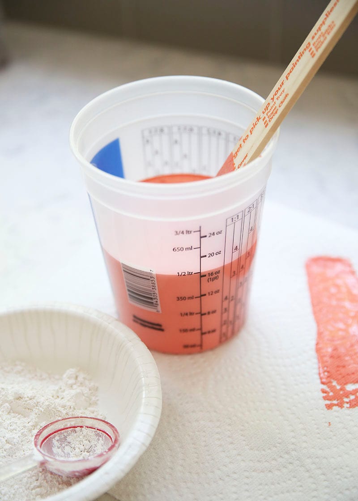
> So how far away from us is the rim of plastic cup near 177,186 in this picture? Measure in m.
0.424
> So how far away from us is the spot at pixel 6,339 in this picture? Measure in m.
0.494
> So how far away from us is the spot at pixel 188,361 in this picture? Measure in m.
0.519
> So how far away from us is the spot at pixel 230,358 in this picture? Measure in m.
0.519
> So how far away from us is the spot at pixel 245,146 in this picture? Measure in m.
0.456
